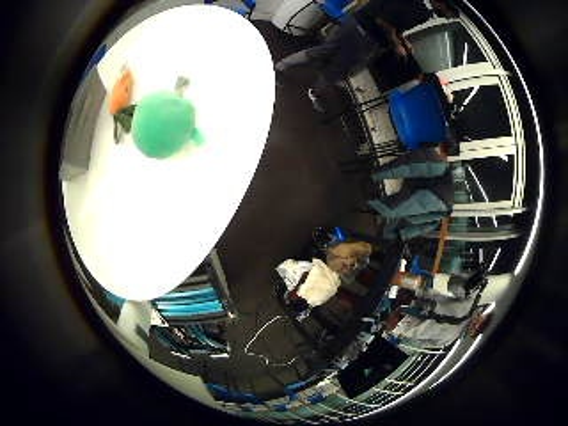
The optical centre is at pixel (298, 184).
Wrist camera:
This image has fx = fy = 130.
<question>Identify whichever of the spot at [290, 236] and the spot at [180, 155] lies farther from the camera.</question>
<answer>The spot at [290, 236].</answer>
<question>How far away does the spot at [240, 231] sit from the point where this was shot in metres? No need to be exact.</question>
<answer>0.91 m.</answer>
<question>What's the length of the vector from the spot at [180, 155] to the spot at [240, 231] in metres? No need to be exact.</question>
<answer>0.86 m.</answer>
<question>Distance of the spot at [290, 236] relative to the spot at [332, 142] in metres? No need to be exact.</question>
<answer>1.13 m.</answer>
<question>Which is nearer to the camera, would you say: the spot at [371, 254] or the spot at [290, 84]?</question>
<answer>The spot at [371, 254].</answer>
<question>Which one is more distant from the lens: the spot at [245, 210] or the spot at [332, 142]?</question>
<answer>The spot at [332, 142].</answer>
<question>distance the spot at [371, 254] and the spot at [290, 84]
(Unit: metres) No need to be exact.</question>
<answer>1.98 m.</answer>
